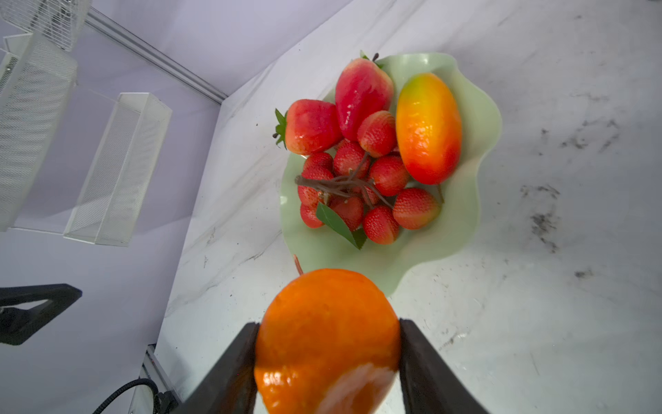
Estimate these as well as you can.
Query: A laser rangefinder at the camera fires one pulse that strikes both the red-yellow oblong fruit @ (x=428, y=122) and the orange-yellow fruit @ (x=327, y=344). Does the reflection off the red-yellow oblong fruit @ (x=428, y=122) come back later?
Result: yes
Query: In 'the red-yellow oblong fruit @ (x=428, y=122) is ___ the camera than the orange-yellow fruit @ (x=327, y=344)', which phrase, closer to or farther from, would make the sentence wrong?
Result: closer to
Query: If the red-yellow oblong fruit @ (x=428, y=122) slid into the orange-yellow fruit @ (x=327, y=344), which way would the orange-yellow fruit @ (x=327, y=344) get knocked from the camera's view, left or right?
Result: left
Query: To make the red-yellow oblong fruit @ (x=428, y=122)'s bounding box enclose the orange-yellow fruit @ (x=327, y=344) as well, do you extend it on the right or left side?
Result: left
